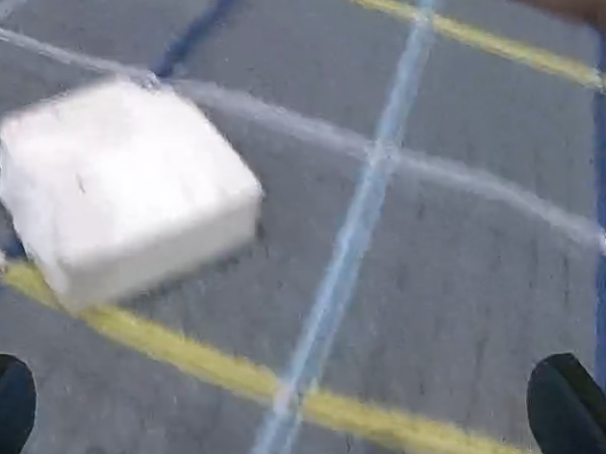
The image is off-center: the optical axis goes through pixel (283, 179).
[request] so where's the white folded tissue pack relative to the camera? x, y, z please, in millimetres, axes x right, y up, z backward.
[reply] (-48, 0, -179)
